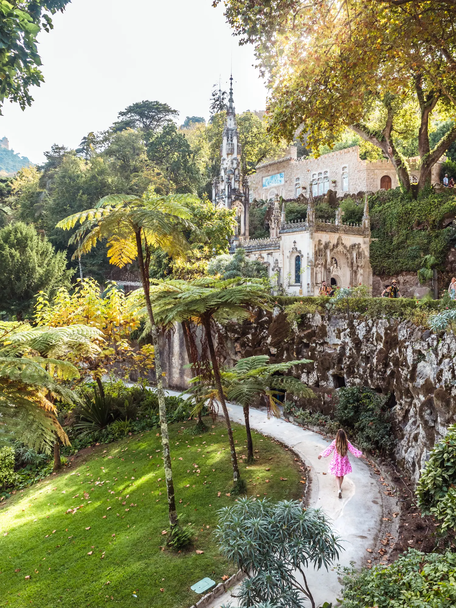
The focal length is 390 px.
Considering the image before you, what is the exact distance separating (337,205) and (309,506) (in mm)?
33107

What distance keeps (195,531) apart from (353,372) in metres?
7.14

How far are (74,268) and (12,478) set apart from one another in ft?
72.4

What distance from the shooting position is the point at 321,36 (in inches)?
249

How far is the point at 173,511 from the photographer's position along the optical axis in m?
7.03

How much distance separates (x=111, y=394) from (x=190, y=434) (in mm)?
3734

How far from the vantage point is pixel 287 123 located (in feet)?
23.5

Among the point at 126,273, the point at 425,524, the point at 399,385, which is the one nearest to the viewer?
the point at 425,524

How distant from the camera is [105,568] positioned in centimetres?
665

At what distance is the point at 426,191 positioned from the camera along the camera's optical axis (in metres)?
27.3

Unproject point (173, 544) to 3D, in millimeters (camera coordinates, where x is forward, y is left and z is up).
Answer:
(6914, 977, -4296)

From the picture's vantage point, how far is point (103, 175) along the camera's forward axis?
111 feet

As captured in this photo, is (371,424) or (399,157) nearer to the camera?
(371,424)

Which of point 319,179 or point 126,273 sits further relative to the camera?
point 319,179

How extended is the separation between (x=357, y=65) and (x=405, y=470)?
885cm

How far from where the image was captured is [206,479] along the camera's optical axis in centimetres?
936

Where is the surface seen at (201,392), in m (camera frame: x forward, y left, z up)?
(10.01, 0.68, -2.30)

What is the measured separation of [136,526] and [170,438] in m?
4.60

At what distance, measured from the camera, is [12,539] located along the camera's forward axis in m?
7.88

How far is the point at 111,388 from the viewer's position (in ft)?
47.2

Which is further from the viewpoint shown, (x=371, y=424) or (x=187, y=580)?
(x=371, y=424)

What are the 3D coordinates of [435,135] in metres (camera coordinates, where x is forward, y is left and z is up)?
(34.56, -18.57, 15.06)

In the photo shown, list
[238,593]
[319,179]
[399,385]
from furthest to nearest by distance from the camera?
[319,179] > [399,385] > [238,593]
